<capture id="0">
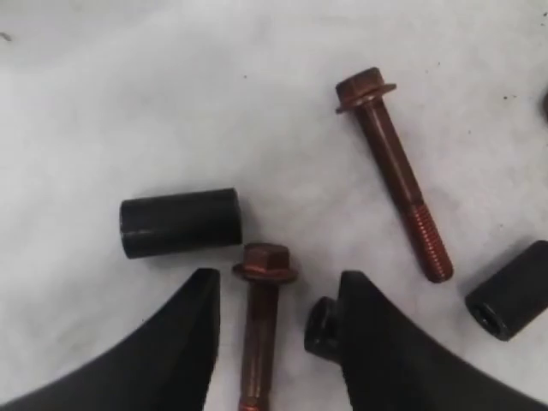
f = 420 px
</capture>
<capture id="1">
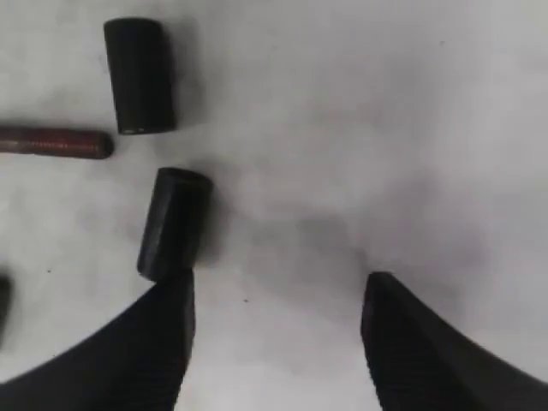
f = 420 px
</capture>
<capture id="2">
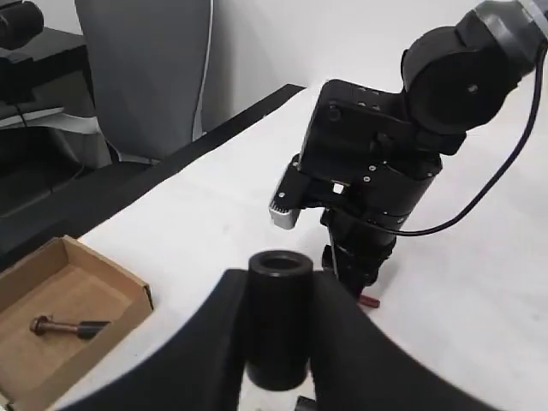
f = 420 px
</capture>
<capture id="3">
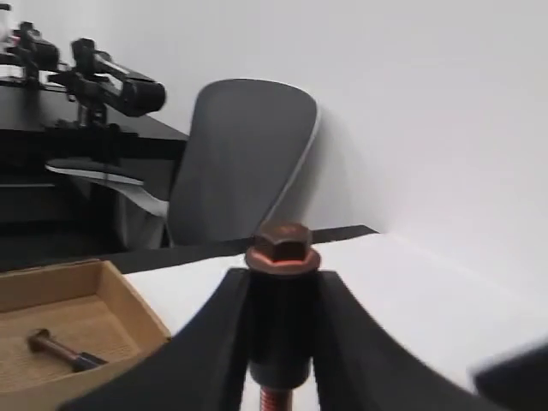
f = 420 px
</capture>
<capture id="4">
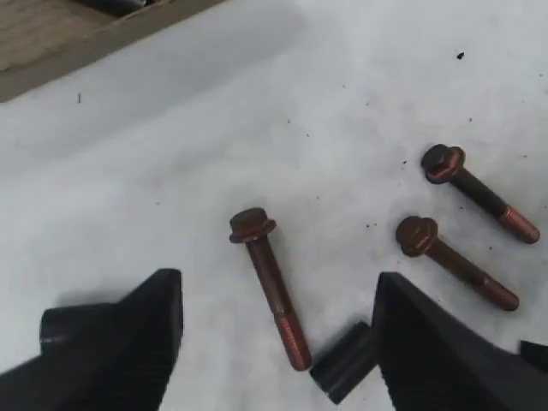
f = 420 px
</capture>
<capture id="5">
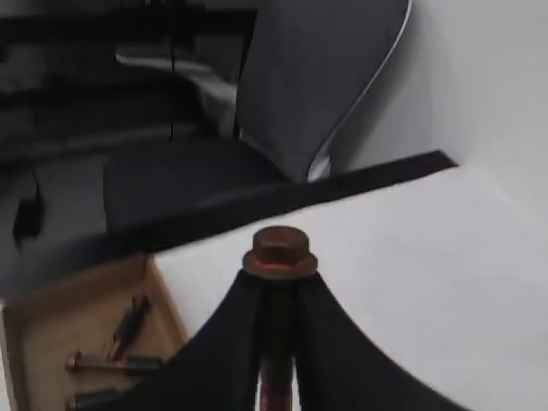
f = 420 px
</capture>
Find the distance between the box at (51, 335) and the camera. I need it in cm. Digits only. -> 44.8
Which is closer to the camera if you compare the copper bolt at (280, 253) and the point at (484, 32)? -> copper bolt at (280, 253)
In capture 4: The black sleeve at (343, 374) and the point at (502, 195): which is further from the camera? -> point at (502, 195)
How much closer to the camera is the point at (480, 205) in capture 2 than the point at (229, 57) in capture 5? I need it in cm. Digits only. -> 80.9
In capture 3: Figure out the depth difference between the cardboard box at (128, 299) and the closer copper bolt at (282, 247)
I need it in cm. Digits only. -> 32.0
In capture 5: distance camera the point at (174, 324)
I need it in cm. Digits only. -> 44.5
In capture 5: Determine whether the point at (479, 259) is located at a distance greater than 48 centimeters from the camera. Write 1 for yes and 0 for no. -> 1
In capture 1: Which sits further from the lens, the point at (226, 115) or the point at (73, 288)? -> point at (73, 288)
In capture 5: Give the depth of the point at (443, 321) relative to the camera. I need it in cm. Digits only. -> 51.8
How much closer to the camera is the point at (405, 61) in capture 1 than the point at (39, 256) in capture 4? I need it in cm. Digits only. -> 4.2
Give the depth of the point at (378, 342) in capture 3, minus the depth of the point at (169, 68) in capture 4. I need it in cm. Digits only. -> -9.8
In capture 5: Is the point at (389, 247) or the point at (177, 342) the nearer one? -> point at (177, 342)
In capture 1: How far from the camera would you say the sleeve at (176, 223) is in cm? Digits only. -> 13.2
